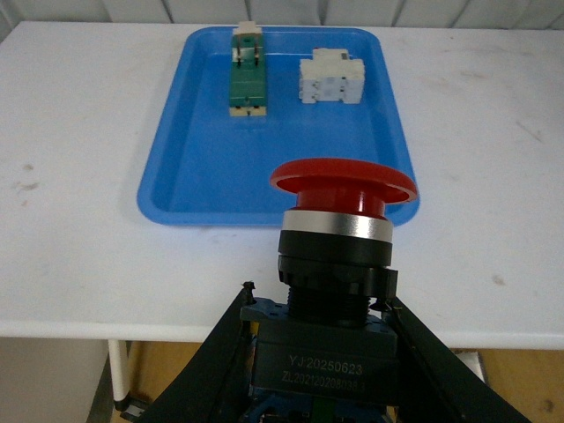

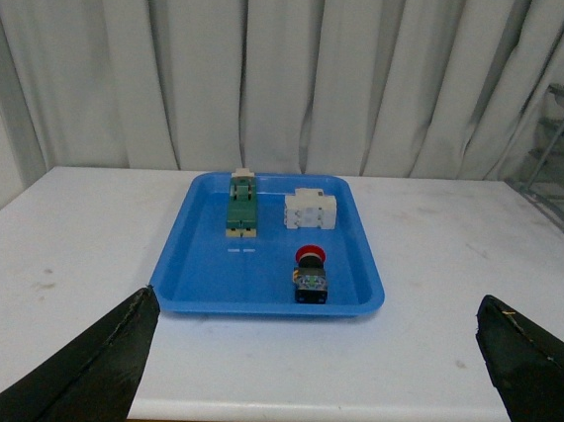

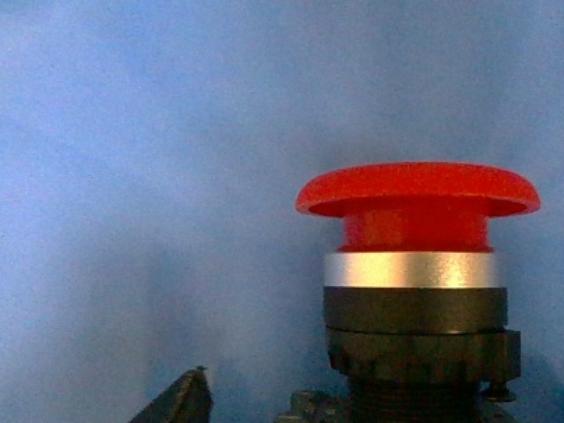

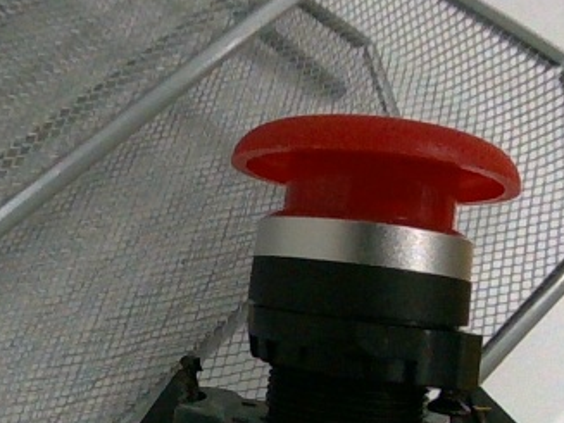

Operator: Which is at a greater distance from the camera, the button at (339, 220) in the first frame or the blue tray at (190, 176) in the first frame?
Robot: The blue tray
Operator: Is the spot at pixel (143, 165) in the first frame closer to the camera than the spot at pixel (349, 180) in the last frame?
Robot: No
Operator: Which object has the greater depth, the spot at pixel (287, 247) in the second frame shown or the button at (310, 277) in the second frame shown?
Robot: The spot at pixel (287, 247) in the second frame shown
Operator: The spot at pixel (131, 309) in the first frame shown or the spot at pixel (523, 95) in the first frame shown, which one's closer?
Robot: The spot at pixel (131, 309) in the first frame shown
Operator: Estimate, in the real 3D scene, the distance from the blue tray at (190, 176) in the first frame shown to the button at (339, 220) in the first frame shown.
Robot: 315 mm
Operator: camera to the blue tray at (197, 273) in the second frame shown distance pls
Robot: 497 mm
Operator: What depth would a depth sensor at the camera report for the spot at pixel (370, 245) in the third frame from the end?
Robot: 566 mm
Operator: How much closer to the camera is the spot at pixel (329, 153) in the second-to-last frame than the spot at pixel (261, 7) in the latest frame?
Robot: 58 mm
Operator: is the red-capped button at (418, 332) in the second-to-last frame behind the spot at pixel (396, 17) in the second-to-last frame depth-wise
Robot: No
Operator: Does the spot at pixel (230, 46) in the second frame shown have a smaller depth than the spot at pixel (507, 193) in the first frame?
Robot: No
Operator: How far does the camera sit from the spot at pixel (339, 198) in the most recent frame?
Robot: 84 mm
